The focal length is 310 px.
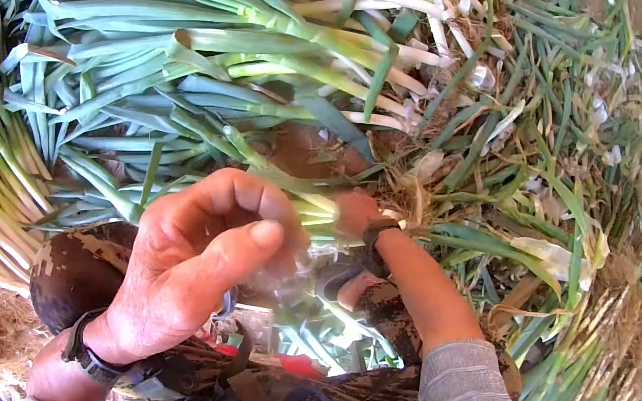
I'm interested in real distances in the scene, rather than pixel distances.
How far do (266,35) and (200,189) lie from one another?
1.195 feet

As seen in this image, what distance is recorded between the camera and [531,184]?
0.75 meters

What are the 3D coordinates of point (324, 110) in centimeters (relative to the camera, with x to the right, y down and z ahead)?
(0.8, -17.4, 58.9)

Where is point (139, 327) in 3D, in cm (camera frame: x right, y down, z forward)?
(-9.2, 6.8, 13.3)

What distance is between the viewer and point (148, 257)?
140 millimetres

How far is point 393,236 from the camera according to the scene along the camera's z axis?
0.48m

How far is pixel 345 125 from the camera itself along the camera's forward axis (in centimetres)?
62.1

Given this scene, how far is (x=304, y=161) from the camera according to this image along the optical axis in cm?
65.3

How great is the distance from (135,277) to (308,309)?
0.67m

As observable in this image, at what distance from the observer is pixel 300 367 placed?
0.53m

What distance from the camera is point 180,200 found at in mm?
148

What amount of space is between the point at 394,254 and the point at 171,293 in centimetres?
38.1

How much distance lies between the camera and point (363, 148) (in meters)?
0.67

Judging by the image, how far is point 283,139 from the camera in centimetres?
65.3

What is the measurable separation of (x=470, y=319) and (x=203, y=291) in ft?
1.12

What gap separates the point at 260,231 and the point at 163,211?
0.169 ft

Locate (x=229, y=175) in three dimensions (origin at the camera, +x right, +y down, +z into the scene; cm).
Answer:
(-4.7, -1.3, 15.7)

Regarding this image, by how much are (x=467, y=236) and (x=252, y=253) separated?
2.251 ft
